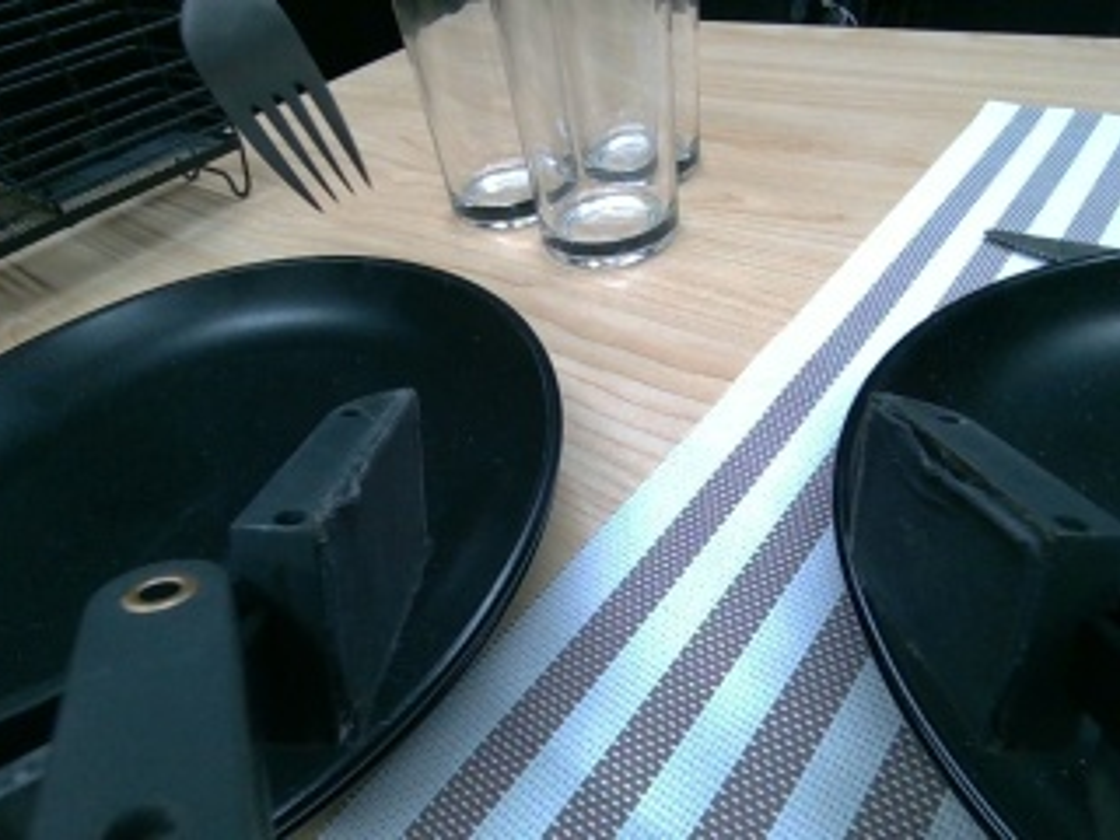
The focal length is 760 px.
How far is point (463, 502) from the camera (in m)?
0.184
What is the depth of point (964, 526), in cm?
8.1
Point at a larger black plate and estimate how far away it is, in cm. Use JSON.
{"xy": [75, 467], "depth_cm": 22.5}
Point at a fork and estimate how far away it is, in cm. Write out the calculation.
Pixel: (246, 47)
Edges: (232, 118), (317, 70)
Size in pixels = √((317 - 232)² + (118 - 70)²) = 98 px
Physical size ≈ 2.3 cm
Distance from the camera = focal length × physical size / size in pixels = 760 × 2.3 / 98 = 17.8 cm
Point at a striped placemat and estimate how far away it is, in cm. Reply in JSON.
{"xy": [673, 708], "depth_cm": 16.0}
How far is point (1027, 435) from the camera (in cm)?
18.8
